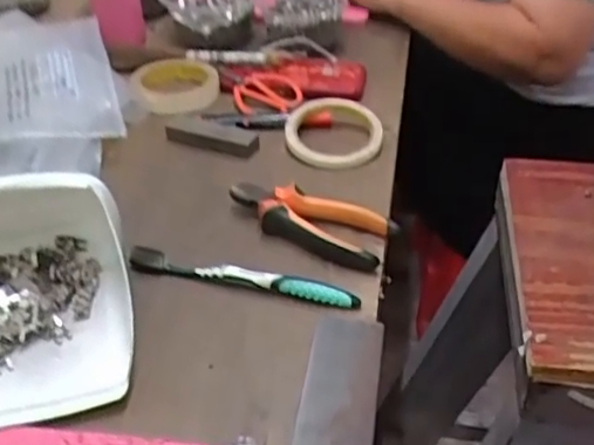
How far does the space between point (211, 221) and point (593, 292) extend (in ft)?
1.108

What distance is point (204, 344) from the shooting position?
49.9 cm

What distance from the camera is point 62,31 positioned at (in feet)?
2.782

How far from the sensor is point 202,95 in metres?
0.777

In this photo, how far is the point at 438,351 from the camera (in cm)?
92.5

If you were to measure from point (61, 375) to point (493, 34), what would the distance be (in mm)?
717

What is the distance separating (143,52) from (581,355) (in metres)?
0.597

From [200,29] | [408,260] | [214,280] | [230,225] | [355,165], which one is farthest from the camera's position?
[408,260]

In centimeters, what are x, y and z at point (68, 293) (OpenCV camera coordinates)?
(-16.8, 5.2, 51.8)

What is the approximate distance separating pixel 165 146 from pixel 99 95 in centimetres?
9.8

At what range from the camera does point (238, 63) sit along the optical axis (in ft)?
2.738

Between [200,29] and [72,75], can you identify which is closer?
[72,75]

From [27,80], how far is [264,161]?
0.273 metres

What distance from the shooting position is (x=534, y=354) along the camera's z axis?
532 mm

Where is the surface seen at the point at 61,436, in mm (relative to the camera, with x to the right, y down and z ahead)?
(-143, 130, 428)

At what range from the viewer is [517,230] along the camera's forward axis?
2.160ft

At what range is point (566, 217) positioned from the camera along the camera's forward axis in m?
0.671

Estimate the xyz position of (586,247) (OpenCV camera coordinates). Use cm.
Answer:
(26.4, 2.3, 62.6)

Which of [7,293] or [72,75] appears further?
[72,75]

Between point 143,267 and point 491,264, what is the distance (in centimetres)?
42.8

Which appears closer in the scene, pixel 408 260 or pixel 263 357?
pixel 263 357

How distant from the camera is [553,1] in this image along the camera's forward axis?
917 mm

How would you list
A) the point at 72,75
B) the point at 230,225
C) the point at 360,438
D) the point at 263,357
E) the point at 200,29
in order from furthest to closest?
1. the point at 200,29
2. the point at 72,75
3. the point at 230,225
4. the point at 263,357
5. the point at 360,438
